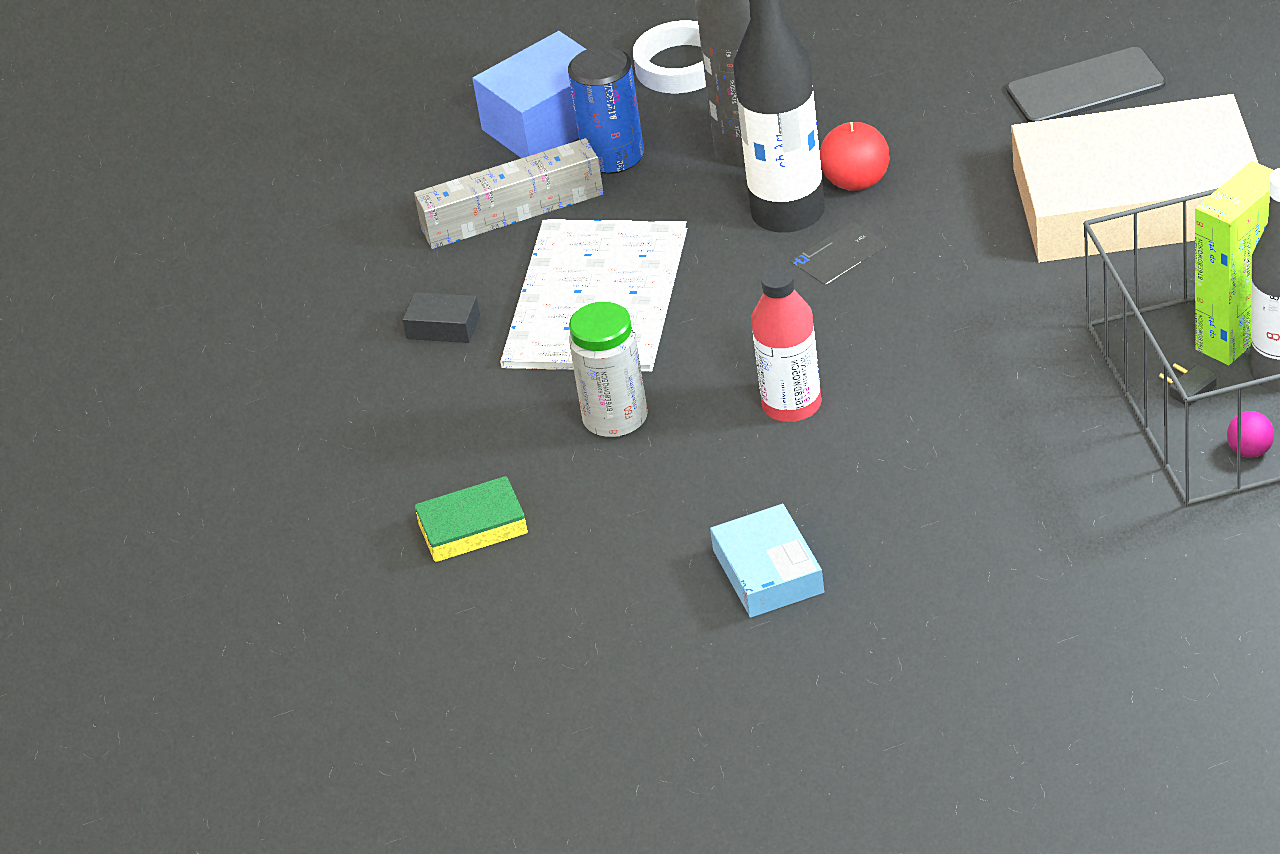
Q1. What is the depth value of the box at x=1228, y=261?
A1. 3.01 m

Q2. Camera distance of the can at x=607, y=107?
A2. 3.37 m

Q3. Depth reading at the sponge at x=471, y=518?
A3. 3.03 m

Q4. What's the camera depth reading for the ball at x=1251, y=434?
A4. 2.97 m

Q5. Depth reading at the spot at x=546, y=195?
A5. 3.38 m

